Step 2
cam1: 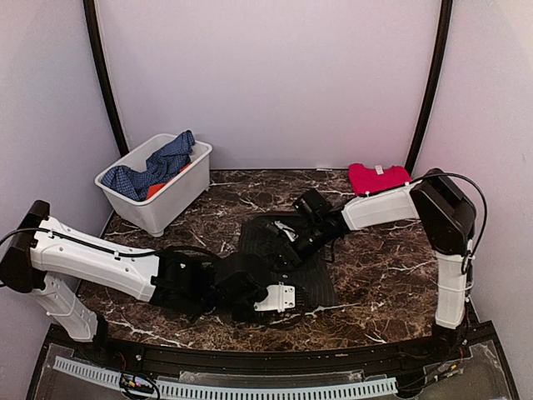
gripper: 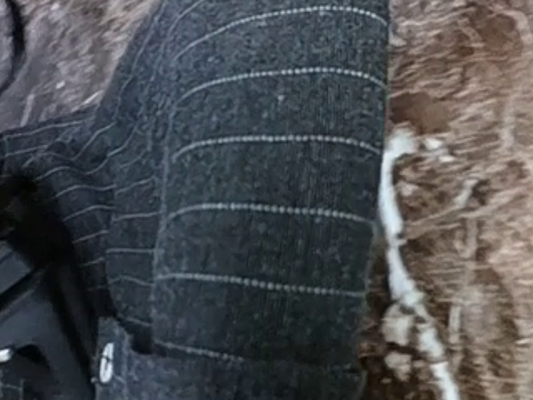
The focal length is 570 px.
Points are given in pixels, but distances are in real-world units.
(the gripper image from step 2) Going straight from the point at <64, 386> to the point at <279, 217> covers 125 mm.
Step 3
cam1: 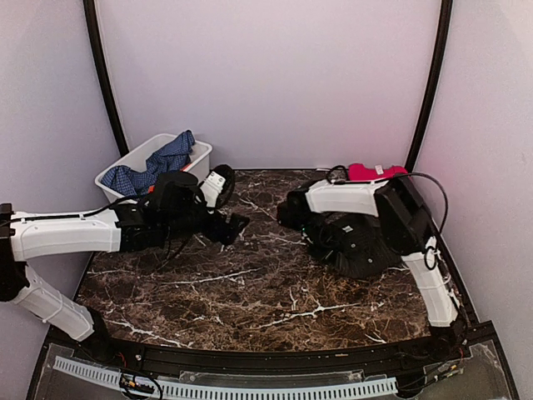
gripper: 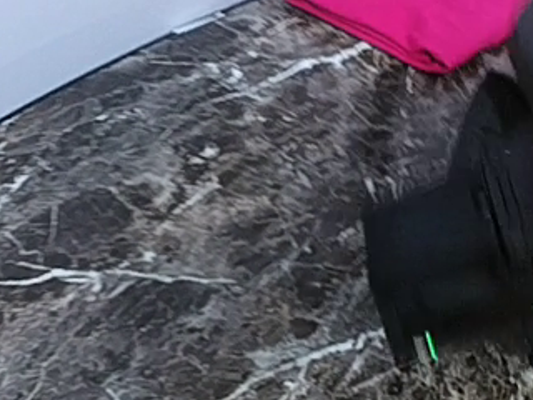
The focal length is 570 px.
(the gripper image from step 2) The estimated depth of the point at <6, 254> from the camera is 157 mm.
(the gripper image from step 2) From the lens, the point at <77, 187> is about 232 mm away.
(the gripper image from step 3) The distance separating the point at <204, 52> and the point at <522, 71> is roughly 422 mm.
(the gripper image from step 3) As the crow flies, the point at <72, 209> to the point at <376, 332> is 238 mm.
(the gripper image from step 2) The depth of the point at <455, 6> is 204 mm.
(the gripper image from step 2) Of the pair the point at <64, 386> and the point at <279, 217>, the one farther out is the point at <64, 386>.
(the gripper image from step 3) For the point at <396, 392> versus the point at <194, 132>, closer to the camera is the point at <396, 392>.
